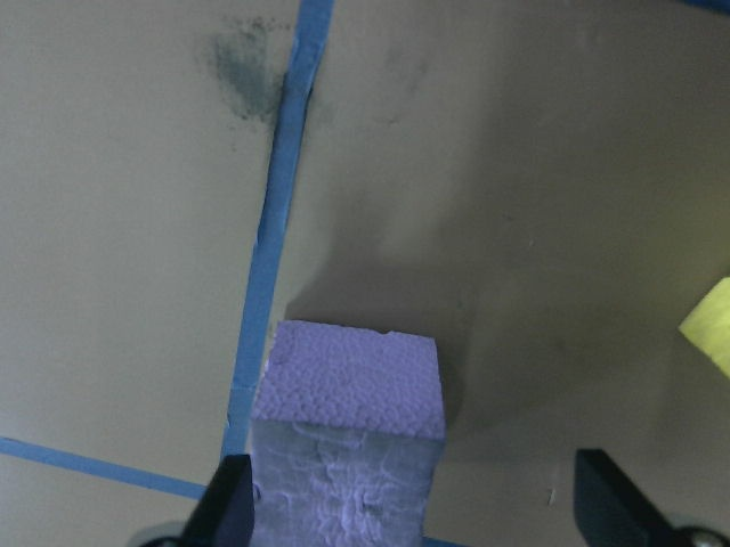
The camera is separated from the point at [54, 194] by 18.8 cm.
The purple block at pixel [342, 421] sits 15.0 cm from the camera.
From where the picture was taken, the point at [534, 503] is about 23.1 cm away.
